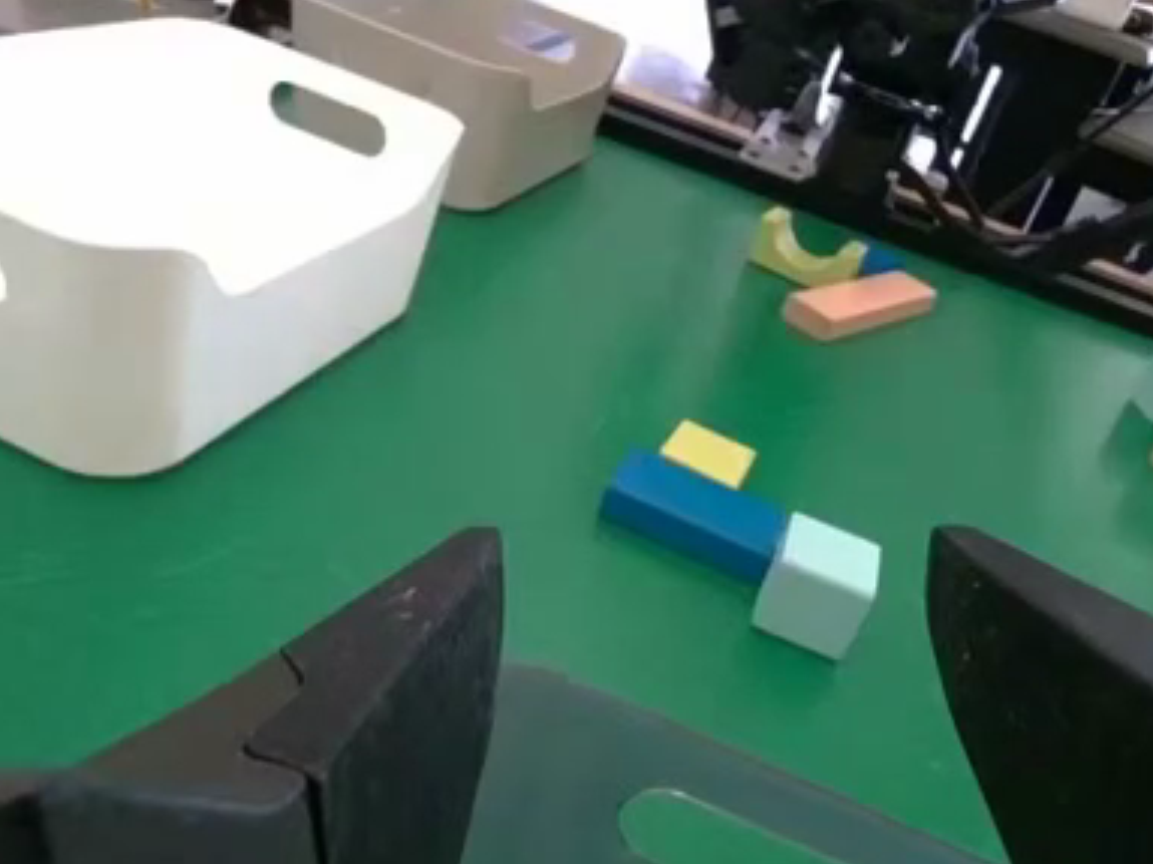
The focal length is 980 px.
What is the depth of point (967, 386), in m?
0.52
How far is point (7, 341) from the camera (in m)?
0.26
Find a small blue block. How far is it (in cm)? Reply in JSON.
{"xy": [666, 501], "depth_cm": 33.1}
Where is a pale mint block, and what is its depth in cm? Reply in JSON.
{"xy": [820, 582], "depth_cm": 29.7}
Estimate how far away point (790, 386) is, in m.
0.46
